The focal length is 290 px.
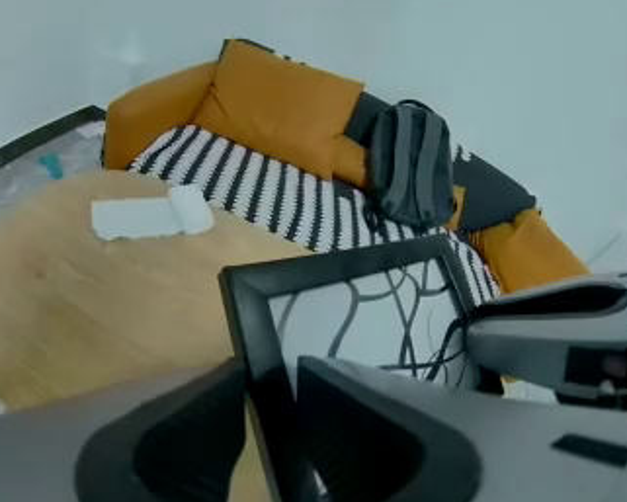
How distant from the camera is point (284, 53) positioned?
3.221 feet

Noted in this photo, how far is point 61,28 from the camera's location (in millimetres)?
700

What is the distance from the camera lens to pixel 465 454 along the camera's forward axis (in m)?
0.05

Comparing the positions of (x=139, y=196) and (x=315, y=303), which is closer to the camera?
(x=315, y=303)

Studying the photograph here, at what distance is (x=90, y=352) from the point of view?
0.32 metres

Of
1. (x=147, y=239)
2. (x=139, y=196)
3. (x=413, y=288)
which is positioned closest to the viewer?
(x=413, y=288)

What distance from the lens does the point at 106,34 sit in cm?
91.1

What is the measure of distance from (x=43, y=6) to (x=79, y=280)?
3.697 feet

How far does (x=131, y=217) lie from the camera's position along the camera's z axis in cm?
47.5

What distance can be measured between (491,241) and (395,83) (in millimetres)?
743

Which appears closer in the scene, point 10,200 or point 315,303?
point 315,303

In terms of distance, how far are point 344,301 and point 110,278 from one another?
0.42m

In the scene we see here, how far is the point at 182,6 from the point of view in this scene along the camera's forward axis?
873mm

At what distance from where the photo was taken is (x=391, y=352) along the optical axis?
13.8 cm

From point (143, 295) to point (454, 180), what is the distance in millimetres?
1161

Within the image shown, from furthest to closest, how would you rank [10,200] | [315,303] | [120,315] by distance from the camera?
[10,200]
[120,315]
[315,303]

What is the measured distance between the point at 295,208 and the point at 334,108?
391 millimetres

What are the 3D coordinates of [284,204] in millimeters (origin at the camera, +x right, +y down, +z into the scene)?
(-81, -132, 818)

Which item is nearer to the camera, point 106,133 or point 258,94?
point 106,133

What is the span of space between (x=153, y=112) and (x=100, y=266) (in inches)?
18.88

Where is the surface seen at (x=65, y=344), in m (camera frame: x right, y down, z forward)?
(-0.321, 0.136, 0.305)

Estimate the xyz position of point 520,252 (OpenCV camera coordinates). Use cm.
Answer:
(81.0, 2.5, 106.9)

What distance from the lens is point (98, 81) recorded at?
1.04 m
